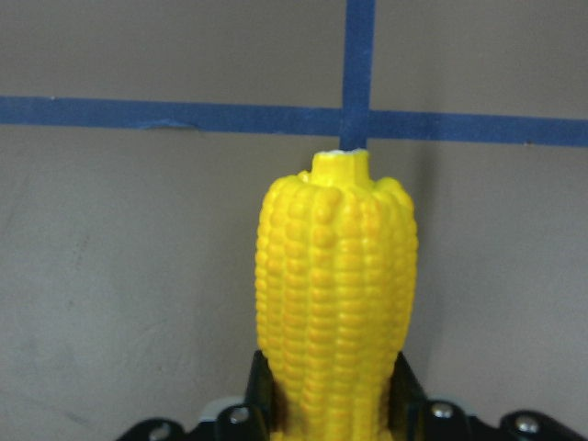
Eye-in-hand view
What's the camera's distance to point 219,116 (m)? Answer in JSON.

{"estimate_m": 0.153}

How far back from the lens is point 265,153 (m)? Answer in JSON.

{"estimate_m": 0.156}

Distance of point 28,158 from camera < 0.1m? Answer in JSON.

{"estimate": false}

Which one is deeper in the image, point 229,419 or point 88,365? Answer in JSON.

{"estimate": "point 88,365"}

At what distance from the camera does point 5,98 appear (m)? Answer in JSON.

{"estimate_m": 0.151}

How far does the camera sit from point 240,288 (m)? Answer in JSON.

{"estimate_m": 0.166}

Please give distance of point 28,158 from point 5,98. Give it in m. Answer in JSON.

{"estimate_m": 0.022}

